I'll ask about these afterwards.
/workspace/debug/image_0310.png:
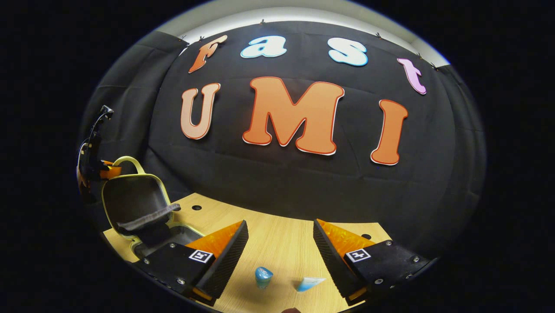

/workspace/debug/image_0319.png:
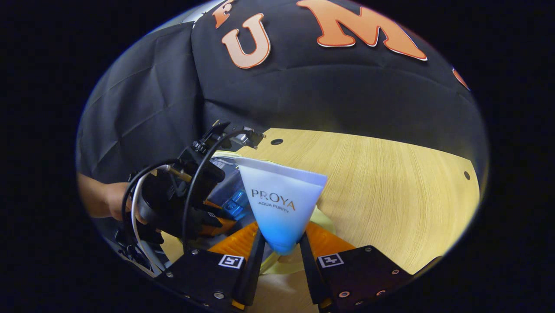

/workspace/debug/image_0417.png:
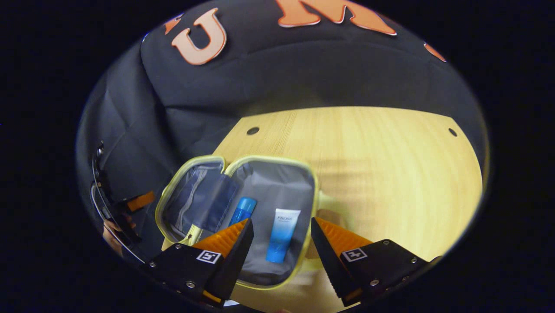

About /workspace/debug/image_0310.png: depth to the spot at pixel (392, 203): 476 mm
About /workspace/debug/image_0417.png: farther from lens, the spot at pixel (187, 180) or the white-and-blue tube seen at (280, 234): the spot at pixel (187, 180)
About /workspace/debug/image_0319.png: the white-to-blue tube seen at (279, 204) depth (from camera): 83 mm
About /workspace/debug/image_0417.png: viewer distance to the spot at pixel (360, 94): 366 mm
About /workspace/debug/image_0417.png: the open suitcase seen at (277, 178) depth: 325 mm
